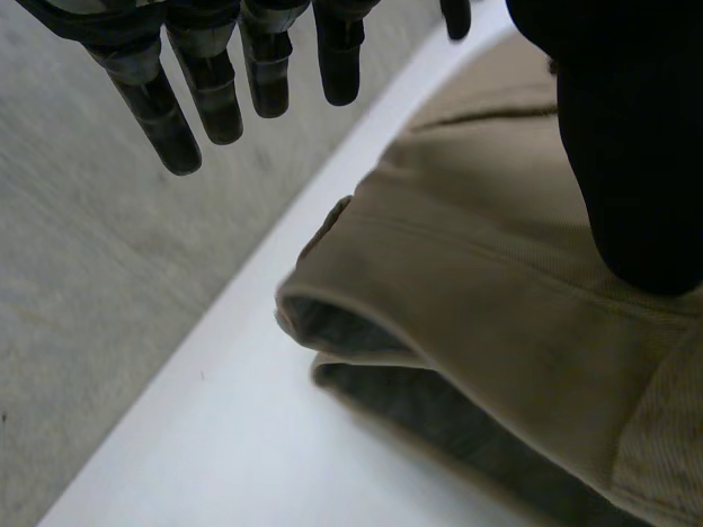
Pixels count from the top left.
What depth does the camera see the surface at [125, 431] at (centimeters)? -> 48.0 centimeters
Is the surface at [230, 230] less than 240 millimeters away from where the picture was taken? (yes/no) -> no
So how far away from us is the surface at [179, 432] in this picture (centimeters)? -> 36.5 centimeters
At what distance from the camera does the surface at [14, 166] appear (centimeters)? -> 47.5 centimeters
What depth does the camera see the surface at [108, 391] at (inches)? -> 20.4 inches
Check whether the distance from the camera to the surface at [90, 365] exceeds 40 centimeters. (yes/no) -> yes
